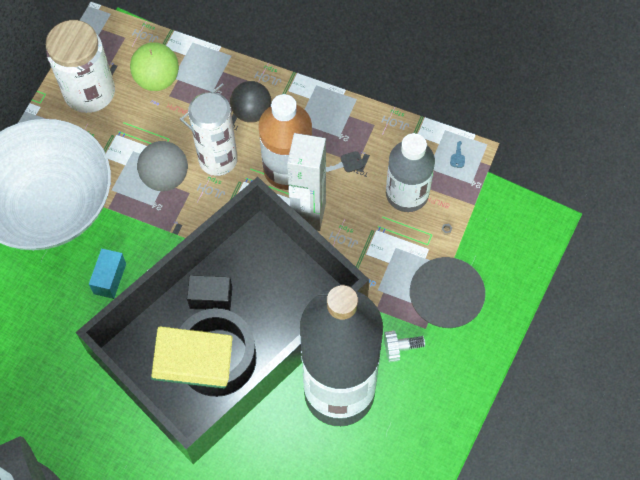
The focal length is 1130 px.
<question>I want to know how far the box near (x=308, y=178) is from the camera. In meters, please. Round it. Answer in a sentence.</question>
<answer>Looking through the camera, the box near (x=308, y=178) is about 1.4 m away.</answer>
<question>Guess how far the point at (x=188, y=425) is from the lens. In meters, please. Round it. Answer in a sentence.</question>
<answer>The point at (x=188, y=425) has a depth from the camera of 1.4 m.</answer>
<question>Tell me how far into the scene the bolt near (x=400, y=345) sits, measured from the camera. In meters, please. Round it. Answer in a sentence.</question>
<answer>Along the camera's viewing axis, the bolt near (x=400, y=345) is 1.4 m out.</answer>
